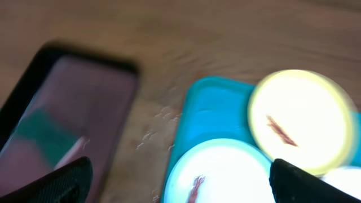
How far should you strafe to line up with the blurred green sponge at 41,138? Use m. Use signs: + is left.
+0.232
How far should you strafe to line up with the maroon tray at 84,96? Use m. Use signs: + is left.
+0.176
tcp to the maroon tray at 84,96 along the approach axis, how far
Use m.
0.233
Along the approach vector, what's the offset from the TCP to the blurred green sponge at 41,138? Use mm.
175
